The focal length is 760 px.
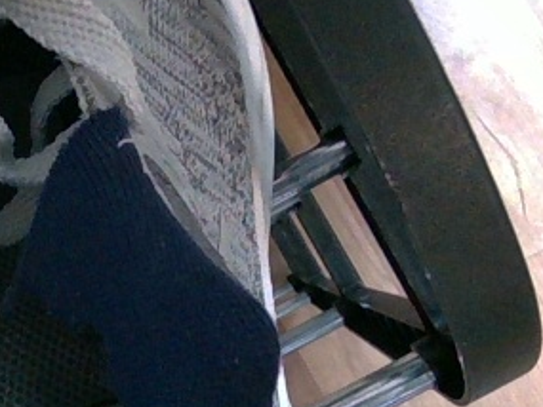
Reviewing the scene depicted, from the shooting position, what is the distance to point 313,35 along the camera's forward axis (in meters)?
0.140

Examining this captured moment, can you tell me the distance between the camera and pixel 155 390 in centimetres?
6.9

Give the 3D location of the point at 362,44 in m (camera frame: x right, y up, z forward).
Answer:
(0.016, 0.028, 0.141)

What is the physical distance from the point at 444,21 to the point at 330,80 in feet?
1.996

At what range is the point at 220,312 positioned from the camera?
7.0cm

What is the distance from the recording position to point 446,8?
0.717 meters

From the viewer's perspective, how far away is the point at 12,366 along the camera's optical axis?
4.99 inches

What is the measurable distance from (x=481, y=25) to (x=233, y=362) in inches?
27.43

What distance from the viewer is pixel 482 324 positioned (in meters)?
0.155

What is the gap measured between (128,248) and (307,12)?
7.9cm

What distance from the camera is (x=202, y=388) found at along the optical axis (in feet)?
0.225

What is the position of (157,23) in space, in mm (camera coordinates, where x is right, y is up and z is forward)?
(-21, 32, 136)

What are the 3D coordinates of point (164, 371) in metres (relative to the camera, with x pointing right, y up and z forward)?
(-0.010, -0.016, 0.069)

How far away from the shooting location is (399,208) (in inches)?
5.81

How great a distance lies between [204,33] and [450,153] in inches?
1.97

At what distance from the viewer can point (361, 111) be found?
0.465 ft

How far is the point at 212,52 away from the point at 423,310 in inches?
2.85
